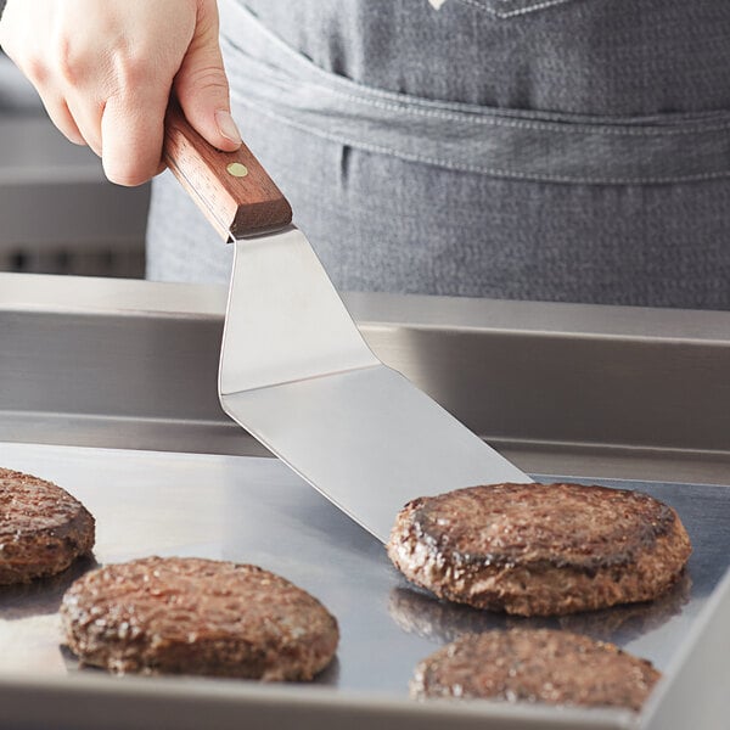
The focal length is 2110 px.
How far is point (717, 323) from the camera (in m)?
0.85
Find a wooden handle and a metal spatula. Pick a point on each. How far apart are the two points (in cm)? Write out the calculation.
Wooden handle: at (224, 181), depth ≈ 79.2 cm
Metal spatula: at (315, 359), depth ≈ 79.3 cm
Gap across the image ≈ 7.5 cm
Depth gap = 79.3 - 79.2 = 0.1 cm
Straight-line distance = sqrt(gap across the image^2 + depth gap^2) = sqrt(7.5^2 + 0.1^2) = 7.5 cm
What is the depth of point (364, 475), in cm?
75.1
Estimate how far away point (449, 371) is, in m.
0.84
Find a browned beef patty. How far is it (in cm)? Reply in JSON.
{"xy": [540, 548], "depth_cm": 68.8}
